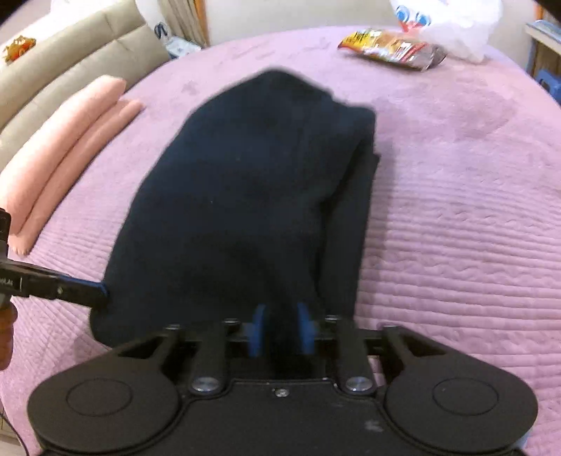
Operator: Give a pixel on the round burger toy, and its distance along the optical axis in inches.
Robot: I don't see the round burger toy anywhere in the frame.
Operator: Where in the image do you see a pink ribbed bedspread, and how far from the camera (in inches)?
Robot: <456, 196>, 9.6 inches
